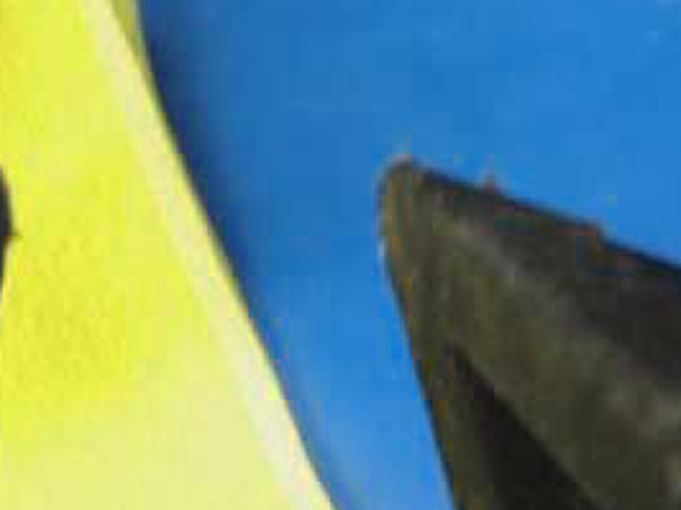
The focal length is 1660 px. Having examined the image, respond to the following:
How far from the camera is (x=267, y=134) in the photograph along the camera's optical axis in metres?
0.31

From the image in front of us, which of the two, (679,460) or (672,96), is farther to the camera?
(672,96)

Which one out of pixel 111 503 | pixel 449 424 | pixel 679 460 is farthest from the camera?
pixel 111 503

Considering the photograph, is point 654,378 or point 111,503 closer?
point 654,378

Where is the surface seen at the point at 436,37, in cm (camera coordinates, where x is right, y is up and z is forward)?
(1.8, 4.1, 31.5)

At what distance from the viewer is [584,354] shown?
4.19 inches

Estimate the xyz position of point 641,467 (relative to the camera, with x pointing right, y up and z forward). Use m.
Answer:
(0.017, -0.012, 0.099)

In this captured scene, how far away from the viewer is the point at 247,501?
0.936 ft

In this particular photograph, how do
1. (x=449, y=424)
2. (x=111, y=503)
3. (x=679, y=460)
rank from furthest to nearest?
(x=111, y=503), (x=449, y=424), (x=679, y=460)

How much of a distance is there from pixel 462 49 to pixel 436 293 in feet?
0.58

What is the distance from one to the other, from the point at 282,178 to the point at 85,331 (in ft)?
0.16

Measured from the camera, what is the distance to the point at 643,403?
97 millimetres

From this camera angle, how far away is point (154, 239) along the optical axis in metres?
0.29

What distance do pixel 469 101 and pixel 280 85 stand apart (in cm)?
3.5

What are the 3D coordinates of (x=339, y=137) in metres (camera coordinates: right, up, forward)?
(0.000, 0.022, 0.309)

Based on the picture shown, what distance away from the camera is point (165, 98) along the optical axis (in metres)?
0.31

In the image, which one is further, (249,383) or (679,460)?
(249,383)

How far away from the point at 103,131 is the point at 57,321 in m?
0.03

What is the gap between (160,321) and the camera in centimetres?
28.7

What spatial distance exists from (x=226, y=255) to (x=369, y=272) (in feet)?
0.09

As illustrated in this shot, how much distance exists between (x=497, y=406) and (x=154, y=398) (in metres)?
0.16

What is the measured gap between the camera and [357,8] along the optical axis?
0.32 m

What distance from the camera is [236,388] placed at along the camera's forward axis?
0.946ft
